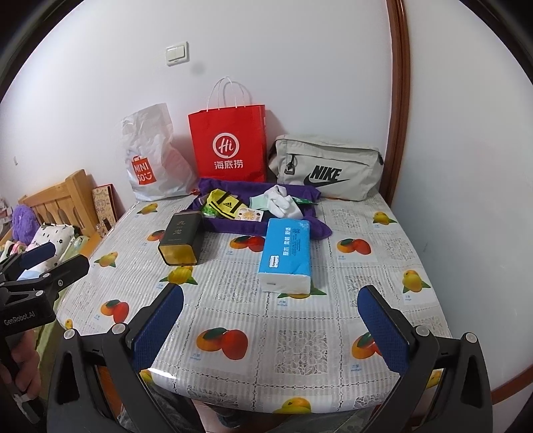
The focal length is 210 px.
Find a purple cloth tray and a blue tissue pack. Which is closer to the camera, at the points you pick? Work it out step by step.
Purple cloth tray: at (245, 190), depth: about 64.3 cm
Blue tissue pack: at (285, 259), depth: about 34.8 cm
Depths: 34.8 < 64.3
Closer: blue tissue pack
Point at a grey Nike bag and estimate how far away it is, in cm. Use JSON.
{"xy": [345, 170], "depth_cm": 57.6}
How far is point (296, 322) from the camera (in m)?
0.31
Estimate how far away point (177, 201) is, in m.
0.64
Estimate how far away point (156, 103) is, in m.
0.59
